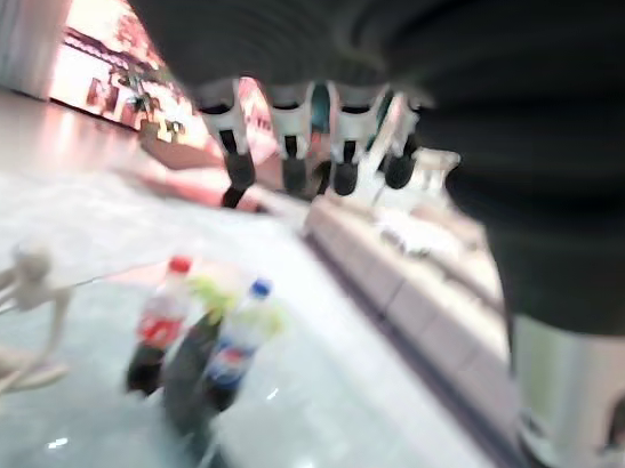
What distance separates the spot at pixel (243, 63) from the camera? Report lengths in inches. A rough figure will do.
Roughly 3 inches.
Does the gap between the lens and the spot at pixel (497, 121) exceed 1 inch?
yep
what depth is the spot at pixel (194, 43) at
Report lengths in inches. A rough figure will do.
Around 3 inches.
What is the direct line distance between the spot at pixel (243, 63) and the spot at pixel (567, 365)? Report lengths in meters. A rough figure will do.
About 0.10 meters.
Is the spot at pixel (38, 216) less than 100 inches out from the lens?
yep
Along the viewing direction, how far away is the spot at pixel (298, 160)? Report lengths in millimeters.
Maybe 156 millimeters.
